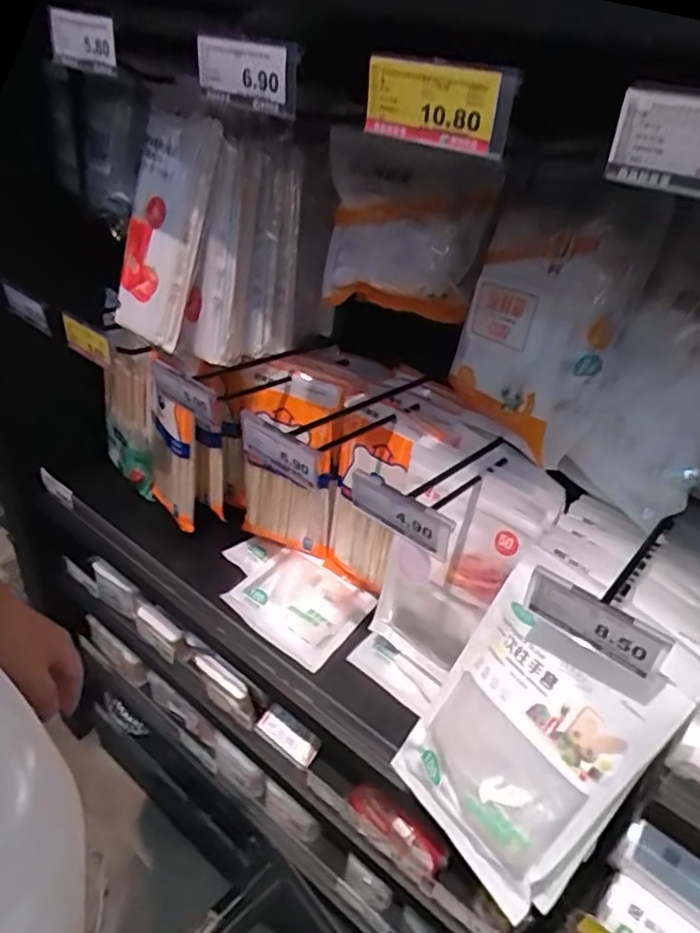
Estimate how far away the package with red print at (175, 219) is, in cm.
68.9
